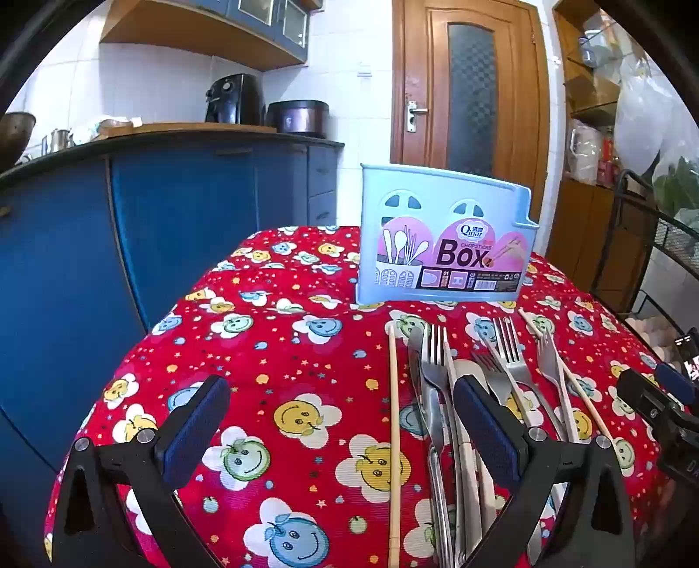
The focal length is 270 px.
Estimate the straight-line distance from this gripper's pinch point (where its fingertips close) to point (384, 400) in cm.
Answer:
5.1

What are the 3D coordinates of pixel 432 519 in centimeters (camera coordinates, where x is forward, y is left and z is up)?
(9.2, -4.3, -10.6)

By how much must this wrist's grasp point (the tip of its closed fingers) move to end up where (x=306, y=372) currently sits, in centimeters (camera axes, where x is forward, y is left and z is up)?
(5.2, 2.6, -1.6)

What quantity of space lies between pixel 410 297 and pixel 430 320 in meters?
0.041

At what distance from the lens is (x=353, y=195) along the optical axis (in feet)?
4.744

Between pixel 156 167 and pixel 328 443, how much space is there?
561 millimetres

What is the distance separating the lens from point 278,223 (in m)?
0.931

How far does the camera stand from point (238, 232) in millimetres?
719

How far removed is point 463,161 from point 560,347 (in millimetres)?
1311

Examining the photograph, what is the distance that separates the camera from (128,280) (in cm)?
40.6

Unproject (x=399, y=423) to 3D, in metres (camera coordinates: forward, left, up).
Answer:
(0.146, -0.033, -0.073)

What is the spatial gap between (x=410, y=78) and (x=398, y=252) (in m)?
1.389

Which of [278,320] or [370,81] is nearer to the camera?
[278,320]

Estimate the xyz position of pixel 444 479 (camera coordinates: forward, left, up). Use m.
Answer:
(0.111, -0.053, -0.094)

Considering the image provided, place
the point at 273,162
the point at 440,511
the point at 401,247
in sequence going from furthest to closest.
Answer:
the point at 273,162 > the point at 401,247 > the point at 440,511

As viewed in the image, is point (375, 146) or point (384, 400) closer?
point (384, 400)

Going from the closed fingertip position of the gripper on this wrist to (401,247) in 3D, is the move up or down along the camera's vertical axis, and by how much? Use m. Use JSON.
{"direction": "up", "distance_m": 0.081}

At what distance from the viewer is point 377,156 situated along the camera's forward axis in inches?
51.25

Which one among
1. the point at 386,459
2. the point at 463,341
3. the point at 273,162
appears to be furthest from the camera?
the point at 273,162

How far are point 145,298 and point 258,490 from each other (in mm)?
515

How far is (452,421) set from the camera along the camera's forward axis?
14.2 centimetres

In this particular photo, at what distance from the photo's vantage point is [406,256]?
0.239 meters

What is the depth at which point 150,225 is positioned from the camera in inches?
16.69

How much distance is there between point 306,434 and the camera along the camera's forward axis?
0.449 feet

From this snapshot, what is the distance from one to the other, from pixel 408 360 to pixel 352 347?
0.044 metres

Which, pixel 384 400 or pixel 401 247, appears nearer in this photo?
pixel 384 400

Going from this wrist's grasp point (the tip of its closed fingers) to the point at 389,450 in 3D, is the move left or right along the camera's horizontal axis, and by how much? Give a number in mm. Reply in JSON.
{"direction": "right", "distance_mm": 25}
